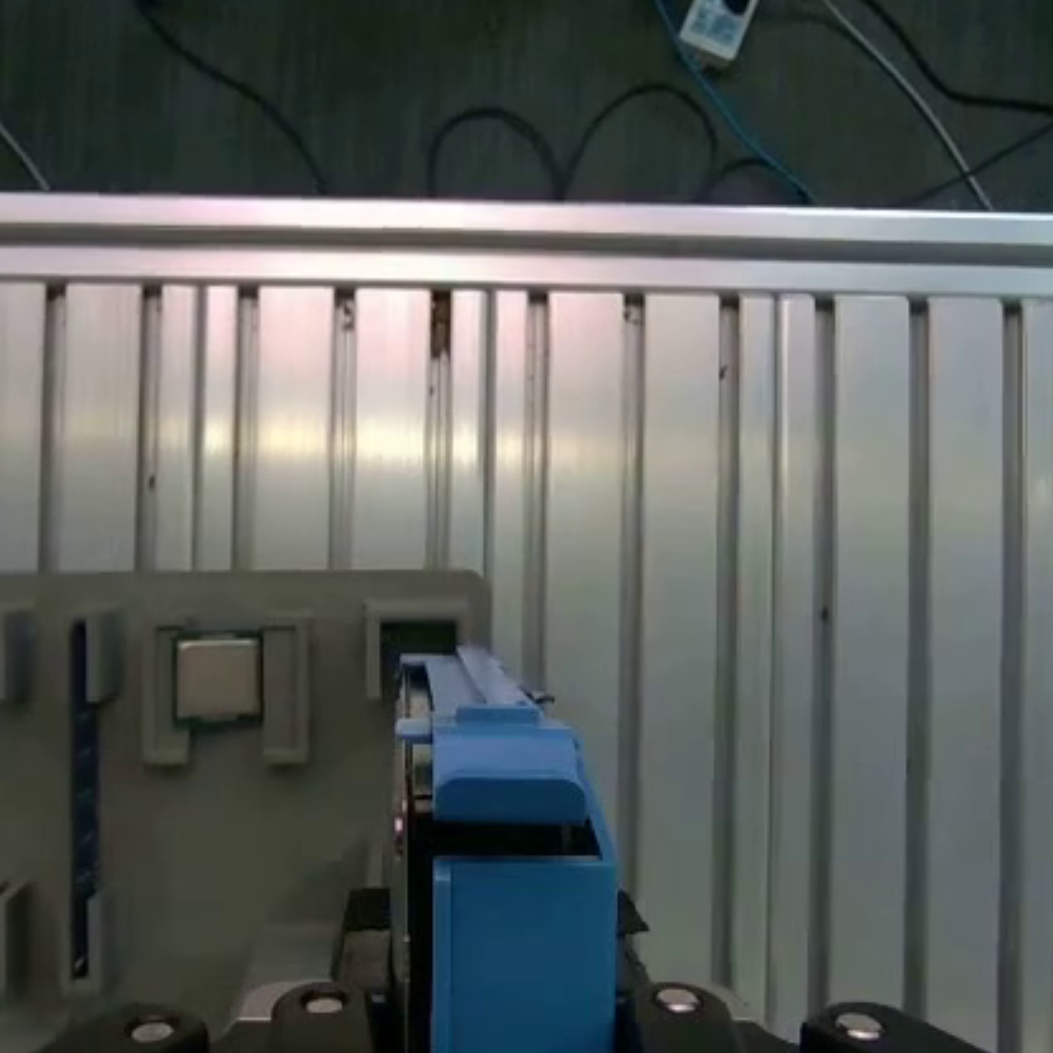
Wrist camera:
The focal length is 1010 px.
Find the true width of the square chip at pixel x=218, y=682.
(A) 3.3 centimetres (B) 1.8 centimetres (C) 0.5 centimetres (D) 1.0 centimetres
(A)
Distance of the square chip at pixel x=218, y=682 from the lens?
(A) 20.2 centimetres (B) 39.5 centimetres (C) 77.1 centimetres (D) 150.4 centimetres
(B)
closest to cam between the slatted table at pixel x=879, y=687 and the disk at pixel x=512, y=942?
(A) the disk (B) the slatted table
(A)
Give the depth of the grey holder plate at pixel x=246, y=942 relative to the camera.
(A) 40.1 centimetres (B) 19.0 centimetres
(A)
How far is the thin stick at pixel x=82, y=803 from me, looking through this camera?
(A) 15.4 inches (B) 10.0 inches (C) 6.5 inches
(A)
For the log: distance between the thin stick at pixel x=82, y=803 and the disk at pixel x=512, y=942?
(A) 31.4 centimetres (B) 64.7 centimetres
(A)
